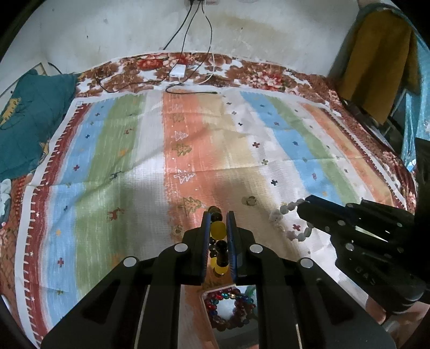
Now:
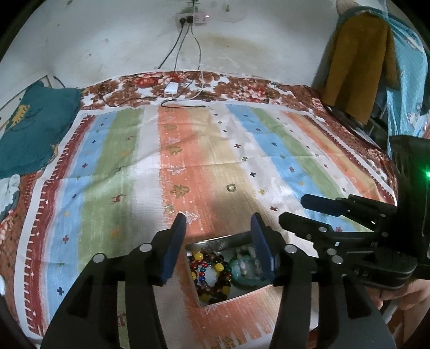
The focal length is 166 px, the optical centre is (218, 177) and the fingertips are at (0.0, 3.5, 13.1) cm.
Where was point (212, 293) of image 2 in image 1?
[228, 327]
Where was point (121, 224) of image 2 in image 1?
[120, 250]
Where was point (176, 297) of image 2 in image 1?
[190, 335]
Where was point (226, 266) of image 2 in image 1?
[245, 298]
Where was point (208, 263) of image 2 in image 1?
[223, 296]
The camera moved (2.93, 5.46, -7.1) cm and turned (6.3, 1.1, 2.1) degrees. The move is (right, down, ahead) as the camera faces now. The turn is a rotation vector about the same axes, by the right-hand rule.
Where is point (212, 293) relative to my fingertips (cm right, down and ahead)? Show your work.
Same point in image 1: (228, 327)
Lens distortion: too large to triangulate
Depth ≈ 20.7 cm
Right of the camera ≈ -0.8 cm
Down from the camera ≈ 17.8 cm
From the fingertips = (right, down, depth) − fingertips = (-0.8, 17.8, 20.7) − (0.0, 3.5, 13.1) = (-0.8, 14.3, 7.6) cm
Between the fingers? no
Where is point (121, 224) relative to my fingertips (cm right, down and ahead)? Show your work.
Same point in image 1: (120, 250)
Lens distortion: too large to triangulate
Depth ≈ 26.6 cm
Right of the camera ≈ -18.4 cm
Down from the camera ≈ 9.0 cm
From the fingertips = (right, down, depth) − fingertips = (-18.4, 9.0, 26.6) − (0.0, 3.5, 13.1) = (-18.4, 5.5, 13.5) cm
Between the fingers? no
